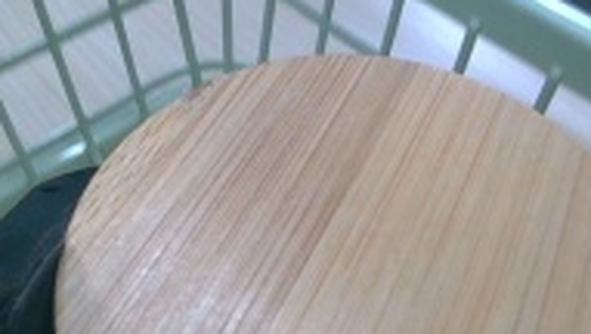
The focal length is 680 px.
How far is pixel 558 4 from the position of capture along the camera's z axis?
195 millimetres

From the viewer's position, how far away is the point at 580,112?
0.38 metres

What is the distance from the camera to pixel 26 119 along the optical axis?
1.212ft

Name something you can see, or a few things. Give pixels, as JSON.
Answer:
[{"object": "round wooden disc", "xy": [357, 307]}]

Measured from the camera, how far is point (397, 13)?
0.23 meters

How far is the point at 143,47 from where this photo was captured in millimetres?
407

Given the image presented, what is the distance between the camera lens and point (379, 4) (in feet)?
1.42

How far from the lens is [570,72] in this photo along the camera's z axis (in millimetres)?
193
